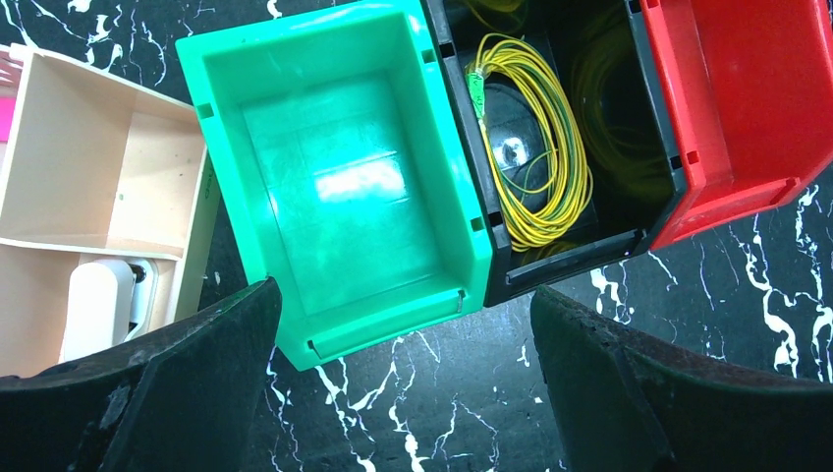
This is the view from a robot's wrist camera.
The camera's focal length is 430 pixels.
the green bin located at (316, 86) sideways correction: Left: 58 mm
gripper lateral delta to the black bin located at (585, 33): Right: 114 mm
